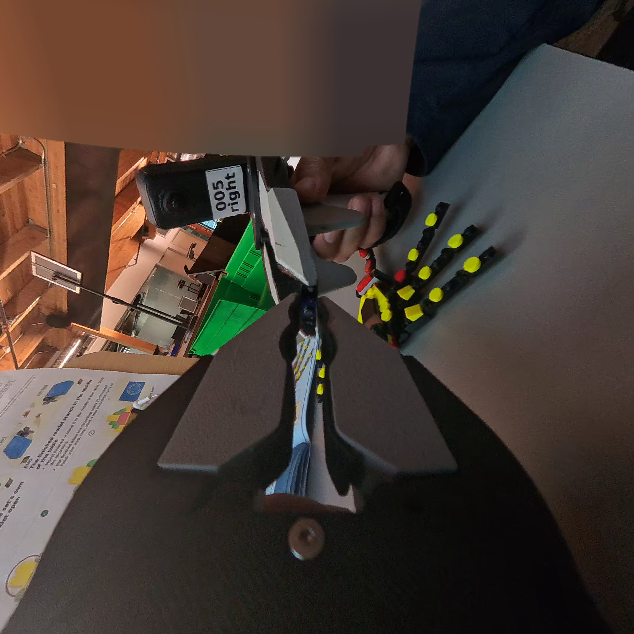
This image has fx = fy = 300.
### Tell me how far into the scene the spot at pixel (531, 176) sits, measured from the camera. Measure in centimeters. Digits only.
16.8

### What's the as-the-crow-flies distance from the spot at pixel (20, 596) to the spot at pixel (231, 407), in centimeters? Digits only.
37.6

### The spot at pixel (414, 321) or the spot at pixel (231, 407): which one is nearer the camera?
spot at pixel (231, 407)

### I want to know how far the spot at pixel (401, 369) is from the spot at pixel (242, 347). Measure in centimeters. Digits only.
5.0

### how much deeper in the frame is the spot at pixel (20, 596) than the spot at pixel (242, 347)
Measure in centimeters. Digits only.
15.9

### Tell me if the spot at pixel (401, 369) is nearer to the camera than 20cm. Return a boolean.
true

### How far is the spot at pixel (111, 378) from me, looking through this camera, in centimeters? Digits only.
42.4

